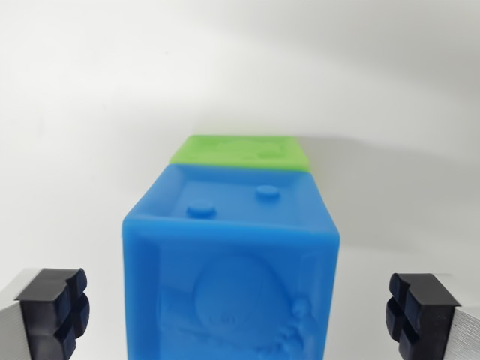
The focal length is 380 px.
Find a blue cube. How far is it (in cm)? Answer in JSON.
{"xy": [230, 247], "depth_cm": 9.6}
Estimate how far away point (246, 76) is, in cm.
18.3
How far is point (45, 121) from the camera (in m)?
0.19
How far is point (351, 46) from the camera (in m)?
0.18
